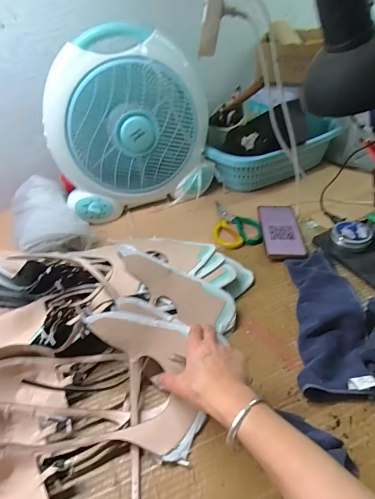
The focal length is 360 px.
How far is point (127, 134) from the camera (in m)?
0.727
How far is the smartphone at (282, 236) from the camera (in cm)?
72.8
